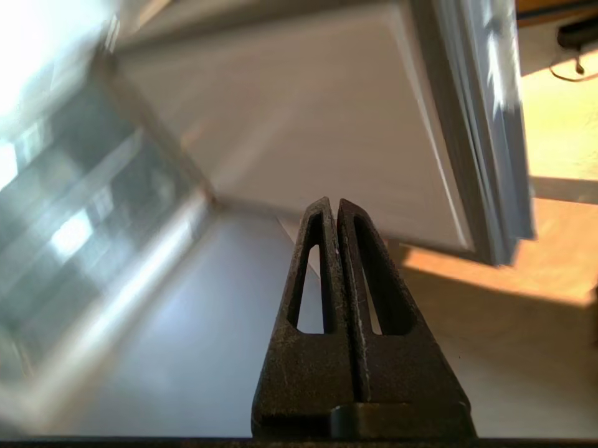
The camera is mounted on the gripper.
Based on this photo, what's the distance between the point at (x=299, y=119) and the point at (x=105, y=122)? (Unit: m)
roughly 0.453 m
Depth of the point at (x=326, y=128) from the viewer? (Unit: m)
roughly 0.441 m
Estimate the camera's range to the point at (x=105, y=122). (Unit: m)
roughly 0.733 m
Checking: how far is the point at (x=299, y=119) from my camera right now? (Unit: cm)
roughly 45.5 cm
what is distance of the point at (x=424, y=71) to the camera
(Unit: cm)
roughly 32.6 cm
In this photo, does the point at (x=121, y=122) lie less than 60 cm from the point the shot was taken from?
no
